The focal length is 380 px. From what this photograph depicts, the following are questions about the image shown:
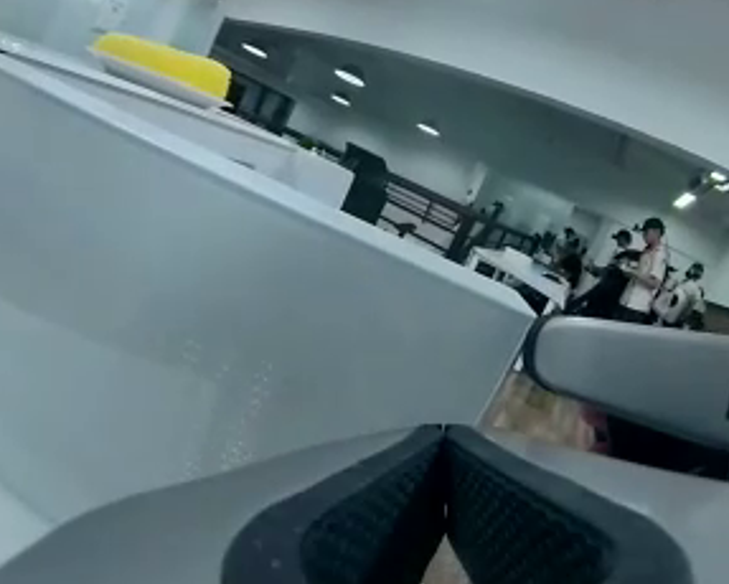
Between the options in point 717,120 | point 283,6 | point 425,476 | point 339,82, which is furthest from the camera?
point 339,82

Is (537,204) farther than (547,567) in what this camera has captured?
Yes

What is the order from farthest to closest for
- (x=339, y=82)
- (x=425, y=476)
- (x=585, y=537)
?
(x=339, y=82), (x=425, y=476), (x=585, y=537)

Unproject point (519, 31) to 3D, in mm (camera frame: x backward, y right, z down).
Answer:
(-2700, 1284, -2278)

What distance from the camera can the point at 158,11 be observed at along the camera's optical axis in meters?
4.114

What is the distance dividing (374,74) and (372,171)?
11.781 feet

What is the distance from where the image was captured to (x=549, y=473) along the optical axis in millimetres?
80

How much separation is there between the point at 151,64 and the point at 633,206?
16.441ft

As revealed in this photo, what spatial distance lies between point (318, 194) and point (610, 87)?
10.389 ft

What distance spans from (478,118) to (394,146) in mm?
1227

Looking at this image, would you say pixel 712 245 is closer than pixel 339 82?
Yes

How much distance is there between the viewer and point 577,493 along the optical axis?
0.230 feet

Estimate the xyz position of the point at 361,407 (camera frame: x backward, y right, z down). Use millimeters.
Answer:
(-129, -1, 39)

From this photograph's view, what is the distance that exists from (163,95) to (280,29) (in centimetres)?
497.8

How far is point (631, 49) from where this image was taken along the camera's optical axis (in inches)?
88.16

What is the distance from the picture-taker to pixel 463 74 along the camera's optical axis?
122.06 inches

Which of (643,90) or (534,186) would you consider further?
(534,186)

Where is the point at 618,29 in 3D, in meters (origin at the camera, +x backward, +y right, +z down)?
(-2.246, 2.008, -2.146)

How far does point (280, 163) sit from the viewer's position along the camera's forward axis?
43.8 cm

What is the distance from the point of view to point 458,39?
3.013m

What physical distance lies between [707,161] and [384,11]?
3.383 m

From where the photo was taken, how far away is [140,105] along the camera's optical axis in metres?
0.280

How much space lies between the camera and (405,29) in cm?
327.7
